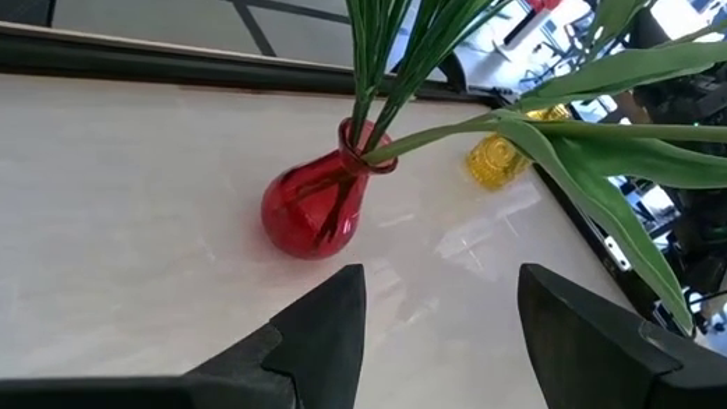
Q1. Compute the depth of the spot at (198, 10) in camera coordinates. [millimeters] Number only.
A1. 1790

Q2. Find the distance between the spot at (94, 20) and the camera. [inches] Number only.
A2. 57.4

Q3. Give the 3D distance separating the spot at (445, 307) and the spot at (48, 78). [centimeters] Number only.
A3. 33.6

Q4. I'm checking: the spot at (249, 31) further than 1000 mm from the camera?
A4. yes

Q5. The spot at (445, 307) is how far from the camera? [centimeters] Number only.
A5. 39.4

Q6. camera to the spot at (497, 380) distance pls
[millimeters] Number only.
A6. 378

